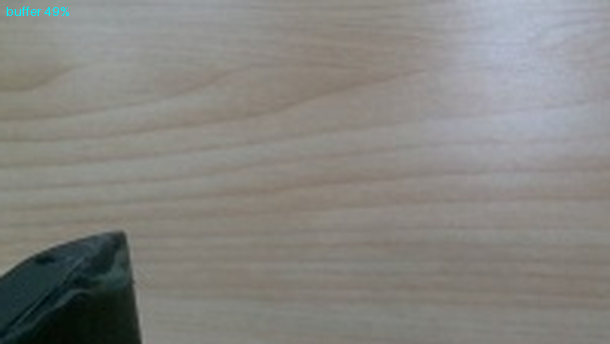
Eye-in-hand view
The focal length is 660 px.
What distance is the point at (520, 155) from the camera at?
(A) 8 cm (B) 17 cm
B
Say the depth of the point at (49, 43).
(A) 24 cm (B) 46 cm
A
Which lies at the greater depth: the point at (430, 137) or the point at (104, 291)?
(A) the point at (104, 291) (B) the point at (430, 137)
B
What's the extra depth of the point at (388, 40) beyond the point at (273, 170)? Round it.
4 cm
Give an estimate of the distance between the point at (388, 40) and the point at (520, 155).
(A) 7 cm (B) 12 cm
A
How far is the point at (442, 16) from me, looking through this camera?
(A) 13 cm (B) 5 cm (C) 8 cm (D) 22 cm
D
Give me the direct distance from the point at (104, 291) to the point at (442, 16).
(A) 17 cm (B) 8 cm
A
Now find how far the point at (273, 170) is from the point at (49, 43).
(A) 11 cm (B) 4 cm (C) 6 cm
A
